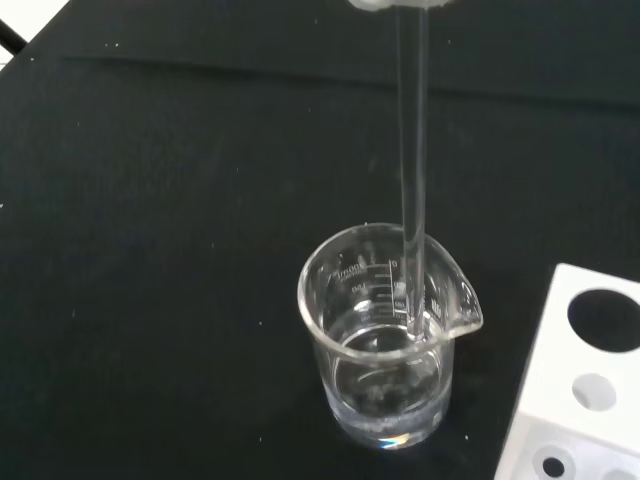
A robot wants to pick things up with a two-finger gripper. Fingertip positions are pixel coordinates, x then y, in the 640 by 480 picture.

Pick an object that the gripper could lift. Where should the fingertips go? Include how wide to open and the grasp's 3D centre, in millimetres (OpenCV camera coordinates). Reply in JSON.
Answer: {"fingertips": [[289, 327], [491, 315]], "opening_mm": 90, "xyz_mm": [29, 36, 273]}

